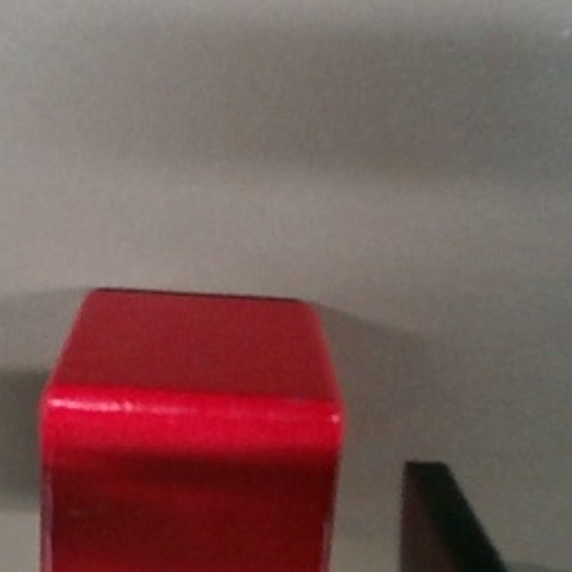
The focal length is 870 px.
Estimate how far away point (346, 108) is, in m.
0.178
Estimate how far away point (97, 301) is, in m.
0.183
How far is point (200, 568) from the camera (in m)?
0.147
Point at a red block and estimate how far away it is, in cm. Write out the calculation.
Pixel: (187, 501)
Endpoints: (42, 463), (337, 482)
Size in the image = √((337 - 42)² + (482 - 463)²) = 296 px
Real size ≈ 4.9 cm
Distance = focal length × real size / size in the image = 870 × 4.9 / 296 = 14.4 cm
